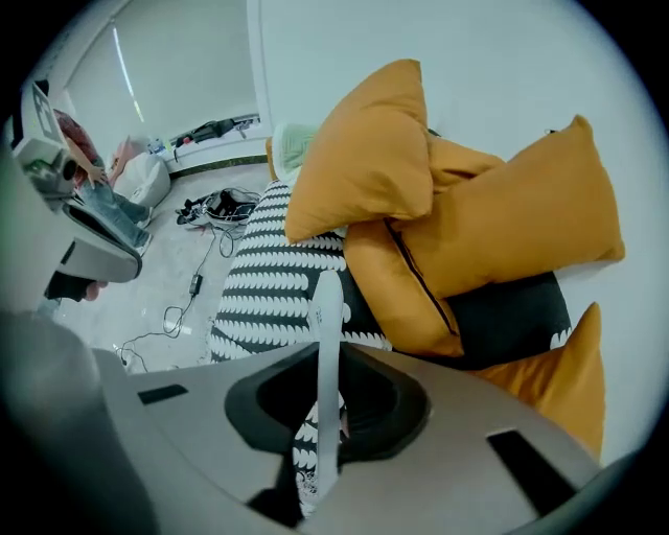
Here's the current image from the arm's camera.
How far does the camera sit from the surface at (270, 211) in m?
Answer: 0.538 meters.
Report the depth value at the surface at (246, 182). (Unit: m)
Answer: 1.294 meters.
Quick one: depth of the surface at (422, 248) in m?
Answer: 0.237 meters.
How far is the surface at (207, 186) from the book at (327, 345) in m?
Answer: 1.971 meters.
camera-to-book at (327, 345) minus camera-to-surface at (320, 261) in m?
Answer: -0.332 meters.
